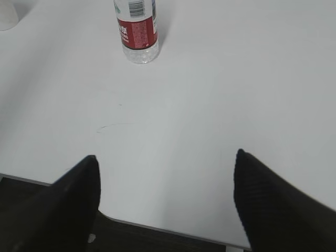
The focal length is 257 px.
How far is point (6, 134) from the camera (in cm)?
38.1
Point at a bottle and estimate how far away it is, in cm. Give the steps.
Location: (137, 31)
Endpoints: (119, 32), (157, 30)
Size in pixels = sqrt((157 - 119)^2 + (32 - 30)^2) = 38 px
Real size ≈ 6.0 cm
Distance from the camera = focal length * real size / size in pixels = 257 * 6.0 / 38 = 40.6 cm
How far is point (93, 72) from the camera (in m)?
0.448
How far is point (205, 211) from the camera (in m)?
0.317
